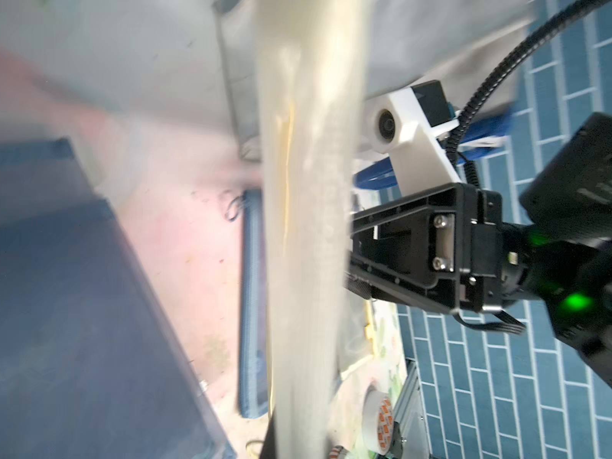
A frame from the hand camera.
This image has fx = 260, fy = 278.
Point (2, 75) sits 14.5 centimeters from the camera.
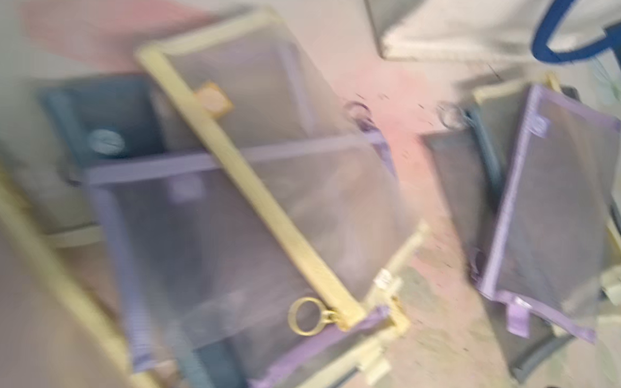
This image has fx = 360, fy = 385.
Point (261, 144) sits 30.3 centimeters from the camera.
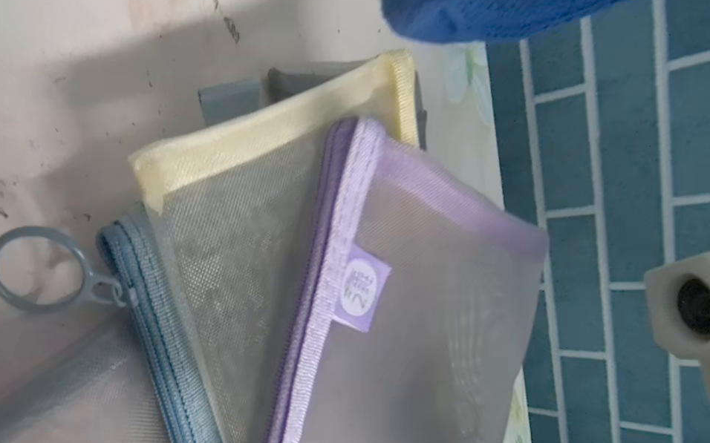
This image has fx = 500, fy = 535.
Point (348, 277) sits 16.9 centimeters from the camera.
